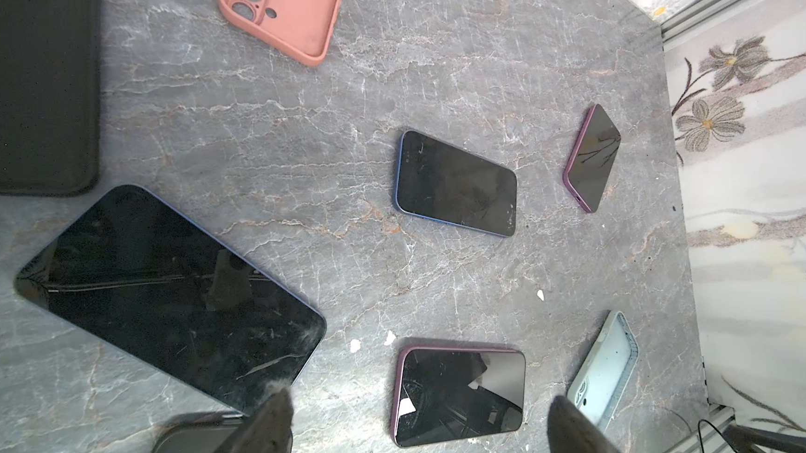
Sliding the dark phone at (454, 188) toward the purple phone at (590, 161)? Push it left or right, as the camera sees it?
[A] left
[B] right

[B] right

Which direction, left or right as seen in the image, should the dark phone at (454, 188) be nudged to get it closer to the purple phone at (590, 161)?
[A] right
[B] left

[A] right

